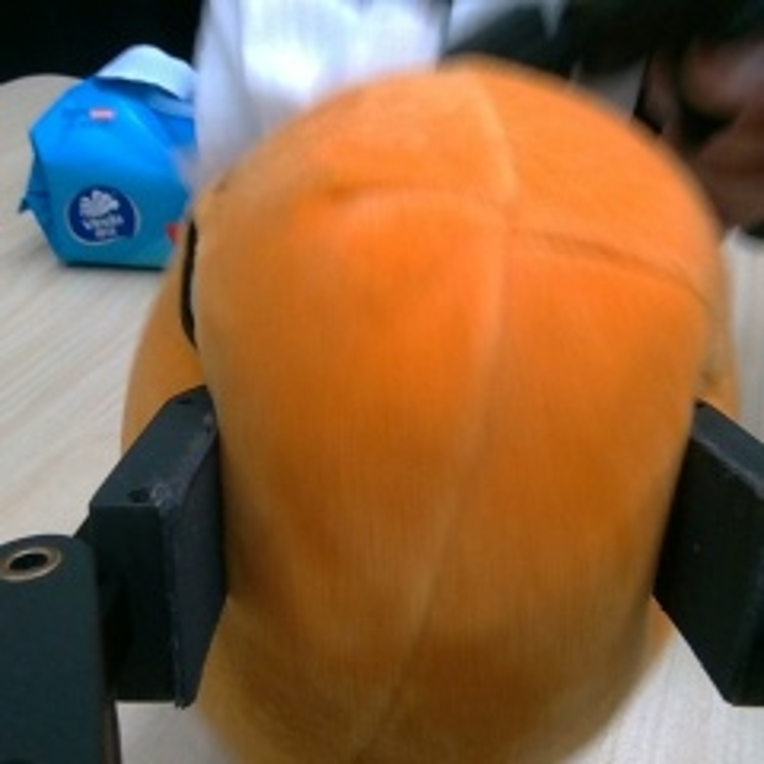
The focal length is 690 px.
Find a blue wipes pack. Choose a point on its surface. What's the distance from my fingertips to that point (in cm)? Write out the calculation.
Where the fingertips would meet: pixel (427, 428), depth ≈ 11.4 cm
Blue wipes pack: pixel (113, 135), depth ≈ 31.5 cm
Forward = object depth - fingertip depth = 31.5 - 11.4 = 20.1 cm
Right of the fingertips ≈ -12.7 cm
Down from the fingertips ≈ -12.0 cm
Total distance = sqrt(forward^2 + right^2 + down^2) = sqrt(20.1^2 + (-12.7)^2 + (-12.0)^2) = 26.6 cm
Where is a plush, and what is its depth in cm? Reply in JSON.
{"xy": [456, 294], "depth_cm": 6.9}
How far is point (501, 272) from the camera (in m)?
0.070
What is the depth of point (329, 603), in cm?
7.5
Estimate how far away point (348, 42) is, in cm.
12.7
